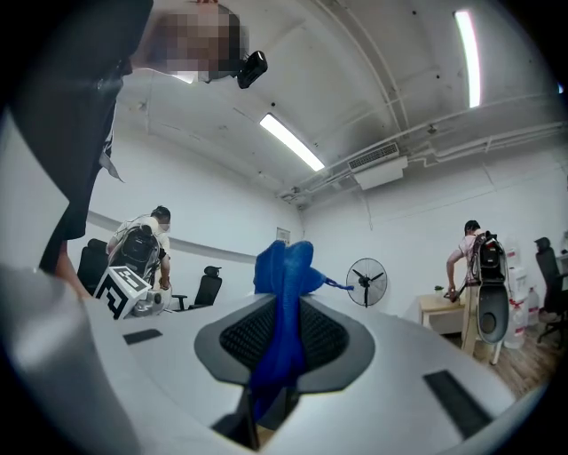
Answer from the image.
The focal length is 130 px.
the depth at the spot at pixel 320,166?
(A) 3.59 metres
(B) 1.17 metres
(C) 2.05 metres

C

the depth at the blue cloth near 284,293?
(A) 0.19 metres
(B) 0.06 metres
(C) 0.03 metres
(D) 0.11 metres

D

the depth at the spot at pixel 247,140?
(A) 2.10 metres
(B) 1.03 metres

A

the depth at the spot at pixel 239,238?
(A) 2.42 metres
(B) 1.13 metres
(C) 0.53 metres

A

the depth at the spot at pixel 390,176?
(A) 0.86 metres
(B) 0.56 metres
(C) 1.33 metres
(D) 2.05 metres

D

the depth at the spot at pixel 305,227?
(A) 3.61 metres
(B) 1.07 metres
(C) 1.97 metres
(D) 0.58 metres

A

